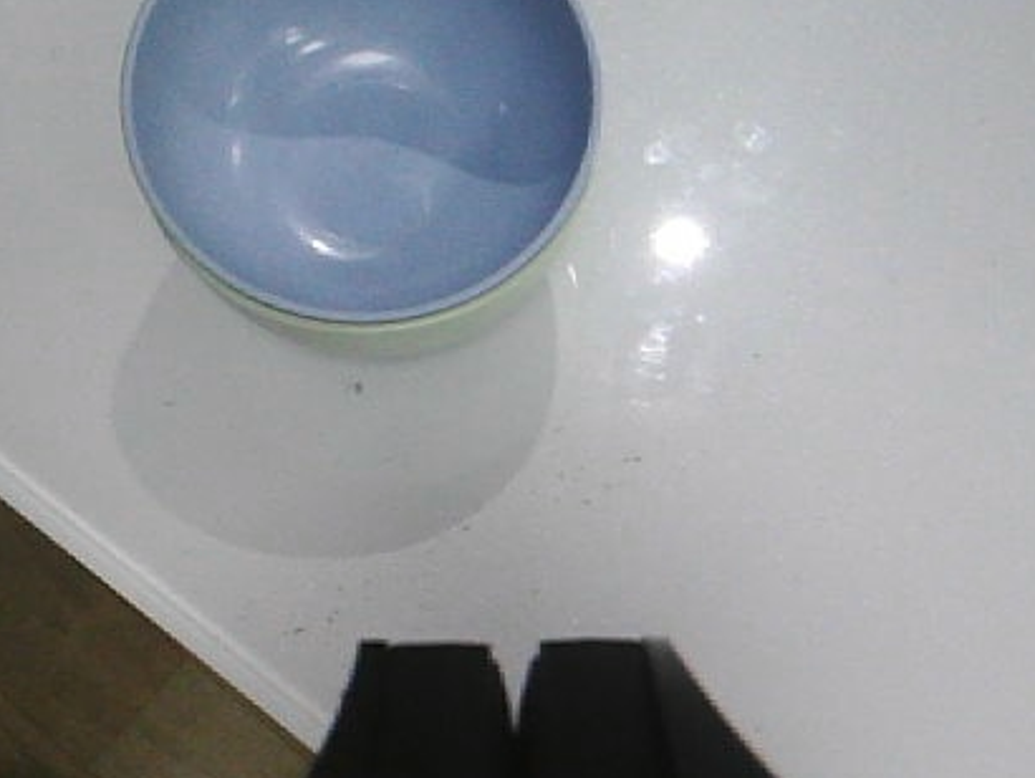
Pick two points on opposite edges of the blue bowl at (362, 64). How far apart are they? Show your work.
Physical size ≈ 13.4 cm
Edge pixels: (124, 101), (594, 101)
Size in the image = 594 - 124 = 470 px
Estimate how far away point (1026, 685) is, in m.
0.358
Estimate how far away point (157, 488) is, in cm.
38.5
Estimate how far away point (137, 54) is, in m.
0.353
